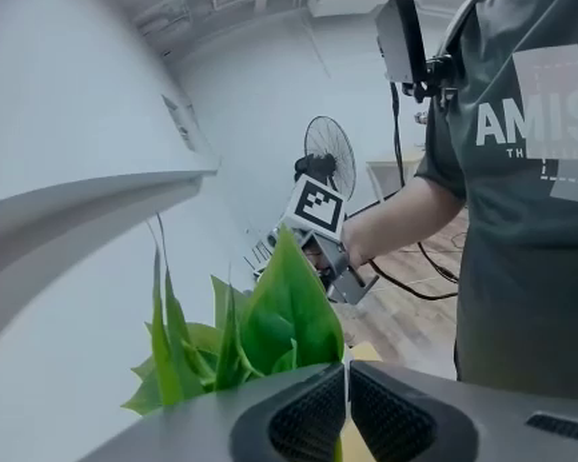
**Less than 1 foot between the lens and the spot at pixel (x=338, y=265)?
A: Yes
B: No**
A

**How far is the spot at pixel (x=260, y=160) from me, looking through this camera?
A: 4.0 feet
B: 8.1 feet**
B

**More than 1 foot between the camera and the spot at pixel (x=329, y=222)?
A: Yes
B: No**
B

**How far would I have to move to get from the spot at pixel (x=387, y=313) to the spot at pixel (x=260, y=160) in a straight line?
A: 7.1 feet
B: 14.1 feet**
A

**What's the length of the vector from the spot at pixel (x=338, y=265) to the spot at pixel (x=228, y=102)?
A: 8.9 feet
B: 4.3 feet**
A

